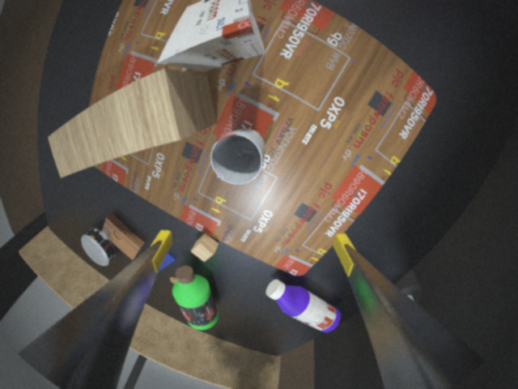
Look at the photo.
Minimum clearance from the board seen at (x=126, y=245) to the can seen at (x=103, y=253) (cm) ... 2 centimetres
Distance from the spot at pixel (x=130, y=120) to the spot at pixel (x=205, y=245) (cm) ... 20 centimetres
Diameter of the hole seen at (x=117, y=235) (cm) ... 2 centimetres
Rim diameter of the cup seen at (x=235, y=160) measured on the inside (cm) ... 4 centimetres
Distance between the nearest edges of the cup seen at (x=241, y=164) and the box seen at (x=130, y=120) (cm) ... 2 centimetres
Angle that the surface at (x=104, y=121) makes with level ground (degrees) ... 0°
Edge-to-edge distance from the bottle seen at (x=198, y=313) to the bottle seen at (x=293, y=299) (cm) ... 10 centimetres
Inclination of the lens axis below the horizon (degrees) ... 62°
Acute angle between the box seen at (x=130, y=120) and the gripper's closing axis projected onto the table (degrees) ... 12°
